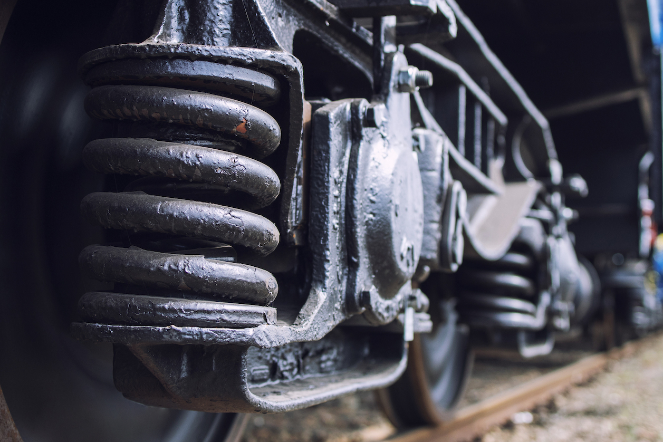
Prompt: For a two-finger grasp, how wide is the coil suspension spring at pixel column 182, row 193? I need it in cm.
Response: 20.2

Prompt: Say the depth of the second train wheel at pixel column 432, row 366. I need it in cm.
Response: 209.6

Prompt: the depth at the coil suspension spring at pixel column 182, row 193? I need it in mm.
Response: 890

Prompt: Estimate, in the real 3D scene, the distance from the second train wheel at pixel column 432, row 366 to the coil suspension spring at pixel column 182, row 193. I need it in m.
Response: 1.349

